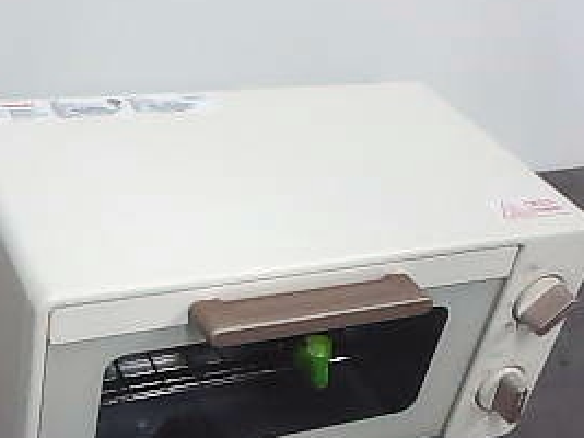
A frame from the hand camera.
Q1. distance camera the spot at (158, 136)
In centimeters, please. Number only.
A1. 62.2

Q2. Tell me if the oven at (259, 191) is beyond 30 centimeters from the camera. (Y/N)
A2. Y

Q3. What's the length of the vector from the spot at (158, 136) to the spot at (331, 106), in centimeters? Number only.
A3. 14.6

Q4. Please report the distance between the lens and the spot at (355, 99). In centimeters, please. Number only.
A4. 72.7

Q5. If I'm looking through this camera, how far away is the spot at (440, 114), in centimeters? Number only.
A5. 73.3

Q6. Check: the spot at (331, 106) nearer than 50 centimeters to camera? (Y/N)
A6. N

